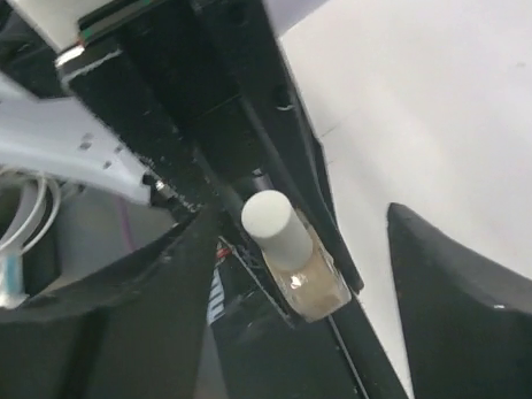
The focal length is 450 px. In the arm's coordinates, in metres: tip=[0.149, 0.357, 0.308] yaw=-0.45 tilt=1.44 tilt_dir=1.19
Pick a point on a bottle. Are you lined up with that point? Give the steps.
Bottle: pixel (309, 279)
Where the gripper would land if it went straight down: (316, 225)
Error right in the picture ≈ 0.000 m
Error up in the picture ≈ -0.020 m
Picture right, in the arm's axes = (cos(yaw), sin(yaw)) = (cos(-0.45), sin(-0.45)) = (0.900, -0.435)
Picture up, in the arm's axes = (-sin(yaw), cos(yaw)) = (0.435, 0.900)
Move = error right * picture right + error up * picture up = 0.000 * (0.900, -0.435) + (-0.020) * (0.435, 0.900) = (-0.009, -0.018) m
New position = tip + move = (0.149, 0.357) + (-0.009, -0.018) = (0.140, 0.339) m
Length of the move = sqrt((-0.009)^2 + (-0.018)^2) = 0.02012 m
Lined up (within 0.02 m)? 0.02012 >= 0.02, so no
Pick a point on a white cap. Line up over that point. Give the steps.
White cap: pixel (271, 220)
Where the gripper would land if it went straight down: (316, 225)
Error right in the picture ≈ 0.001 m
Error up in the picture ≈ -0.009 m
Picture right, in the arm's axes = (cos(yaw), sin(yaw)) = (cos(-0.45), sin(-0.45)) = (0.900, -0.435)
Picture up, in the arm's axes = (-sin(yaw), cos(yaw)) = (0.435, 0.900)
Move = error right * picture right + error up * picture up = 0.001 * (0.900, -0.435) + (-0.009) * (0.435, 0.900) = (-0.003, -0.009) m
New position = tip + move = (0.149, 0.357) + (-0.003, -0.009) = (0.146, 0.348) m
Length of the move = sqrt((-0.003)^2 + (-0.009)^2) = 0.009 m
Lined up to begin with (within 0.02 m)? 0.009 < 0.02, so yes
